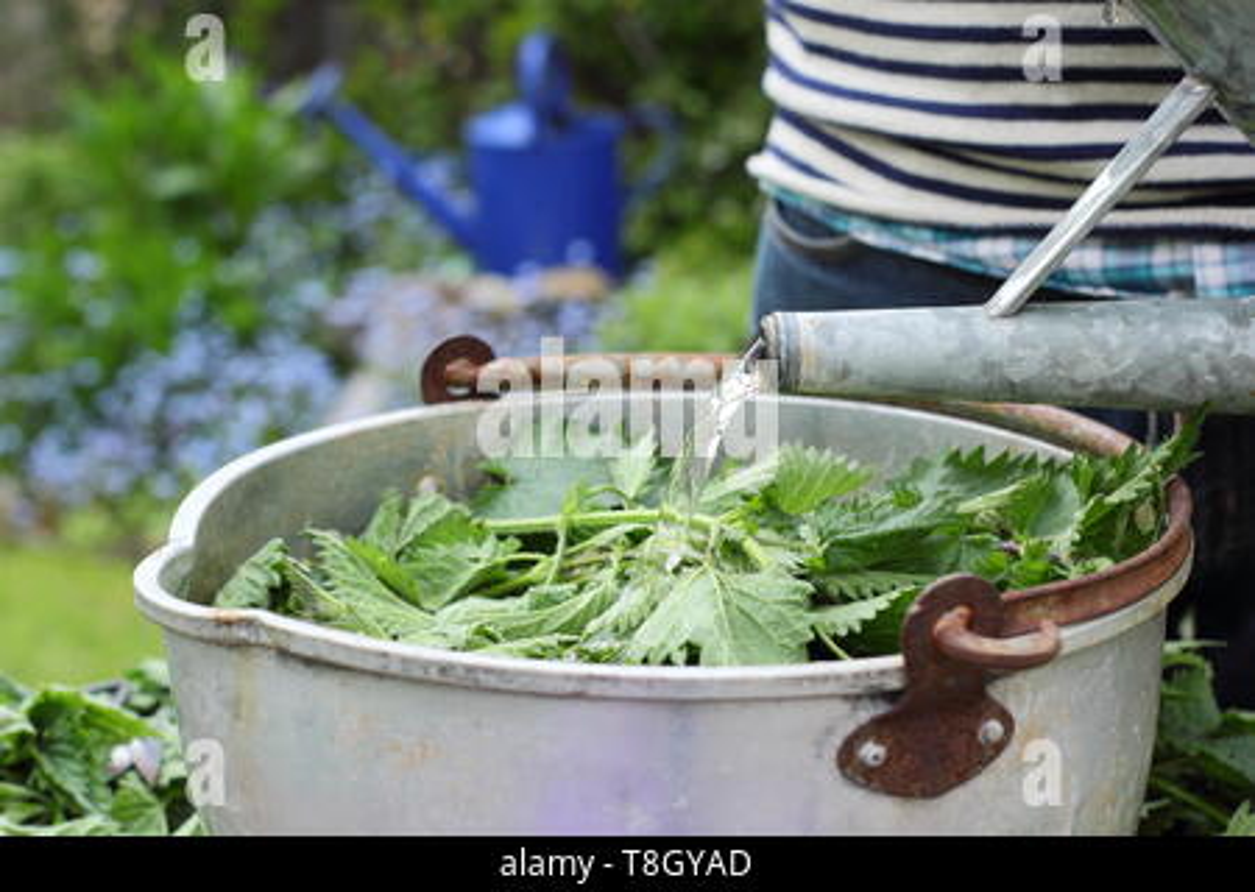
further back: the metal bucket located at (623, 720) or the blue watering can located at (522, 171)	the blue watering can
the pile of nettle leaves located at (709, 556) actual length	344 millimetres
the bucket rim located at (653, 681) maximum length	333 millimetres
